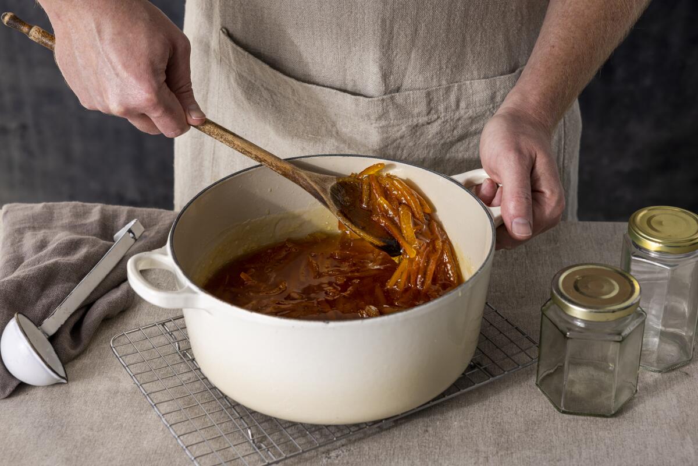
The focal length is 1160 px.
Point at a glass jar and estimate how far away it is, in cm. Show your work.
Pixel: (591, 340)
Endpoints: (583, 413), (598, 265)
Apparent size = sqrt((598 - 583)^2 + (413 - 265)^2) = 149 px
True size: about 11.1 cm
Depth = focal length * true size / apparent size = 1160 * 11.1 / 149 = 86.4 cm
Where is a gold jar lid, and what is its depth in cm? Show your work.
Pixel: (595, 292)
Endpoints: (552, 287), (639, 296)
Apparent size = sqrt((639 - 552)^2 + (296 - 287)^2) = 87 px
True size: about 6.4 cm
Depth = focal length * true size / apparent size = 1160 * 6.4 / 87 = 85.3 cm
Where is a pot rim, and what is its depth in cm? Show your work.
Pixel: (351, 321)
Endpoints: (170, 251), (493, 249)
Apparent size = sqrt((493 - 170)^2 + (251 - 249)^2) = 323 px
True size: about 22.2 cm
Depth = focal length * true size / apparent size = 1160 * 22.2 / 323 = 79.7 cm
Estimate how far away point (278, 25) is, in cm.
111.8
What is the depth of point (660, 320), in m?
0.932
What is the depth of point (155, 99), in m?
0.944
